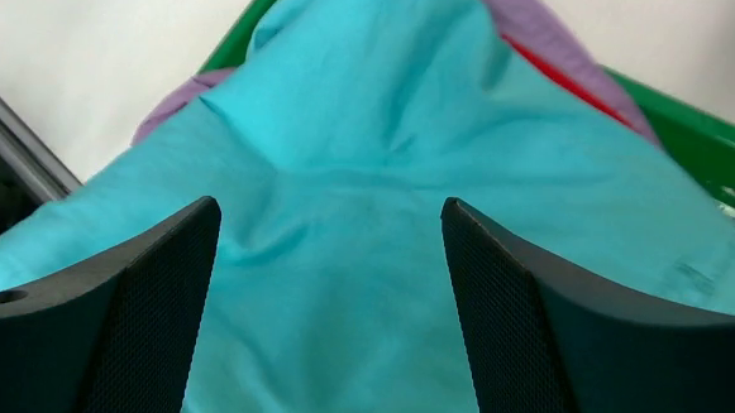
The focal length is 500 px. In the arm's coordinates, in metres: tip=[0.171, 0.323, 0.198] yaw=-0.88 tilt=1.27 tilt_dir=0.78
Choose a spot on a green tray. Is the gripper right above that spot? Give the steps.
Green tray: pixel (700, 139)
Going straight down, the gripper lands at: (385, 248)
Error right in the image ≈ 0.155 m
Error up in the image ≈ 0.055 m
Image right, in the arm's axes = (cos(yaw), sin(yaw)) = (cos(-0.88), sin(-0.88)) = (0.637, -0.771)
Image up, in the arm's axes = (-sin(yaw), cos(yaw)) = (0.771, 0.637)
Move = error right * image right + error up * image up = 0.155 * (0.637, -0.771) + 0.055 * (0.771, 0.637) = (0.141, -0.084) m
New position = tip + move = (0.171, 0.323) + (0.141, -0.084) = (0.312, 0.239) m
Distance to move = sqrt(0.141^2 + (-0.084)^2) = 0.164 m
Lined up (within 0.02 m)? 0.164 >= 0.02, so no
